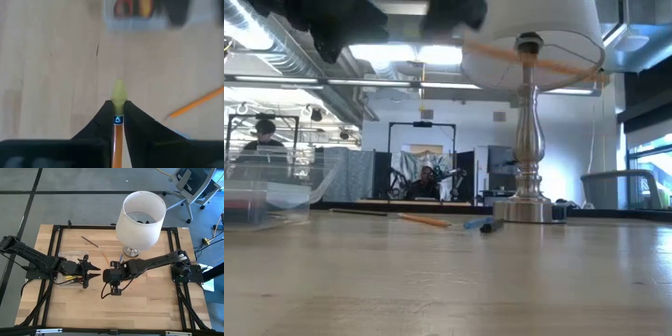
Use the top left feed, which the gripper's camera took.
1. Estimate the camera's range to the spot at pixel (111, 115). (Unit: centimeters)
8.1 cm.
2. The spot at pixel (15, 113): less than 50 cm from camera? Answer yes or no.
Yes.
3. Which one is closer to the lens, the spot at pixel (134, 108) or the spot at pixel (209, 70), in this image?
The spot at pixel (134, 108).
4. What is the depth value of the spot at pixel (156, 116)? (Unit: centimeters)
28.4 cm.
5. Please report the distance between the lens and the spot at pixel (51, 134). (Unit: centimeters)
26.4 cm.
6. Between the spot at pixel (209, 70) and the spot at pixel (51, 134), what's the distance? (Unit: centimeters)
32.0 cm.
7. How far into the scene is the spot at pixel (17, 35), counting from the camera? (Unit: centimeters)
27.9 cm.
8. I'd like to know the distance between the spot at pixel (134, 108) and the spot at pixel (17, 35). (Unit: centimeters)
29.3 cm.
